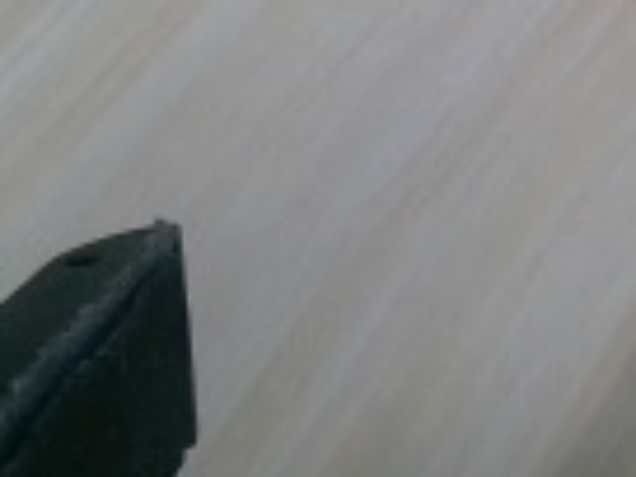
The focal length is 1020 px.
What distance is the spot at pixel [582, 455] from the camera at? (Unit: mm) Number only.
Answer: 136
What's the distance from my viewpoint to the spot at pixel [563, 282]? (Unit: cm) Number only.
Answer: 14.6
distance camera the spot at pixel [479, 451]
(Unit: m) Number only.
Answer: 0.138
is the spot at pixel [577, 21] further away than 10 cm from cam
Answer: Yes
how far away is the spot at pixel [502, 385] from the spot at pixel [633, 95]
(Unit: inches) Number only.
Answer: 2.1
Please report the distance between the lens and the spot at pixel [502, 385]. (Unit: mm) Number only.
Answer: 141
